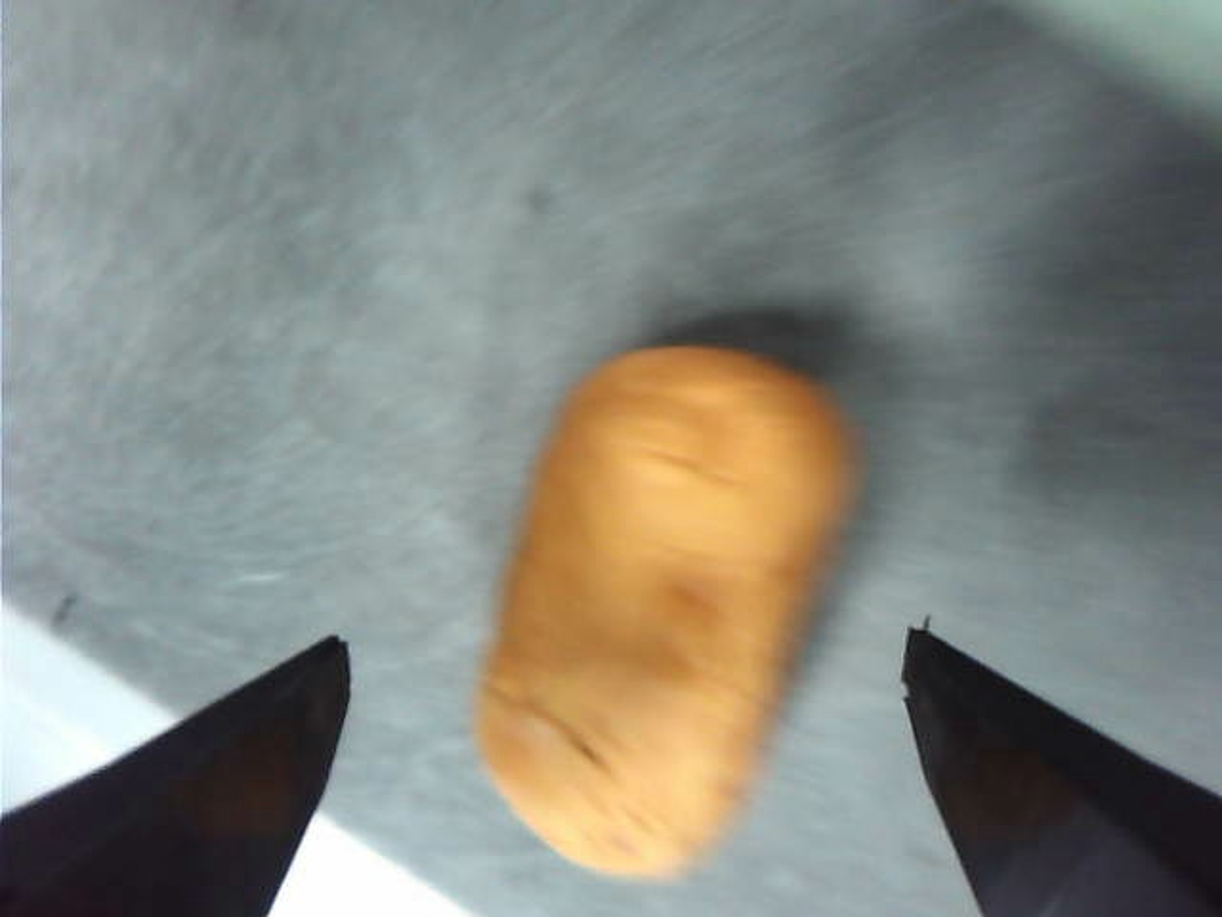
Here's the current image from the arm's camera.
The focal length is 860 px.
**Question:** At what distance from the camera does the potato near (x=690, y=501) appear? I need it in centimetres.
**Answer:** 11.8 cm

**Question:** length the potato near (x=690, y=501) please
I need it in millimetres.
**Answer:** 84 mm

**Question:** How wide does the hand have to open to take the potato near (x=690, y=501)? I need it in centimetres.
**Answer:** 4.4 cm

